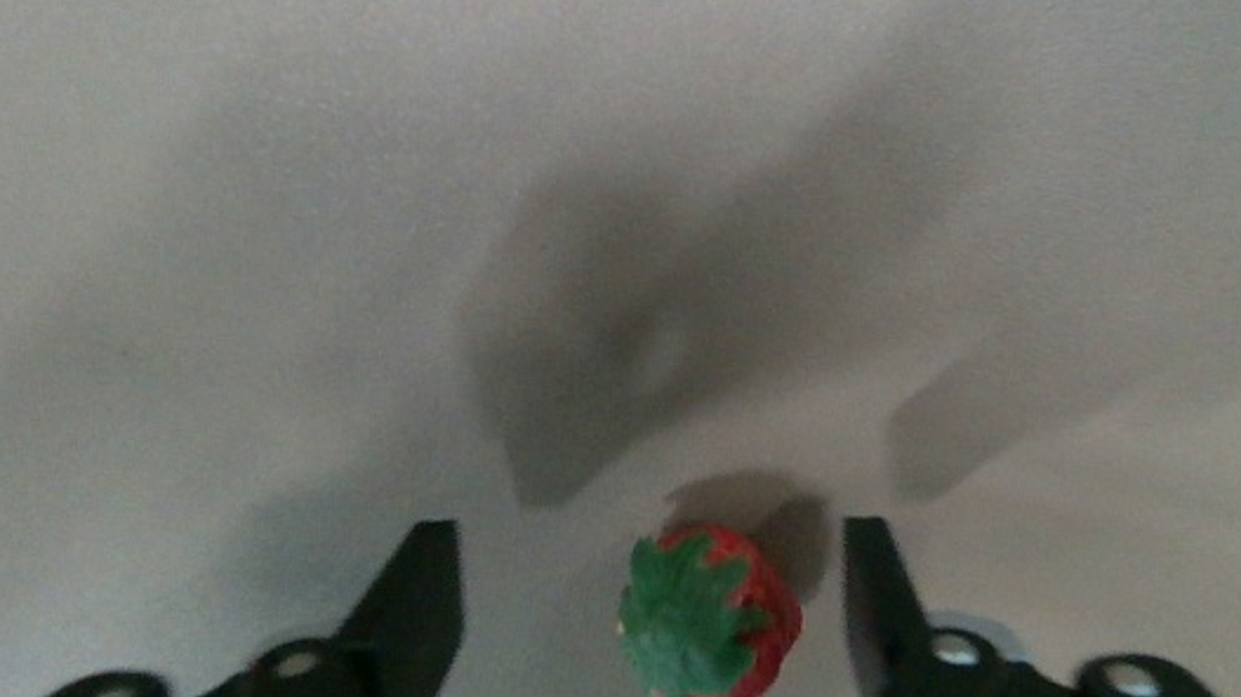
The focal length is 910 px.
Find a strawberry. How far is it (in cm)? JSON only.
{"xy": [709, 615], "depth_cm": 14.7}
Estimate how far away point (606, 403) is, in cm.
16.2
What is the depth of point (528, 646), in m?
0.18
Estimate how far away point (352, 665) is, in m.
0.12
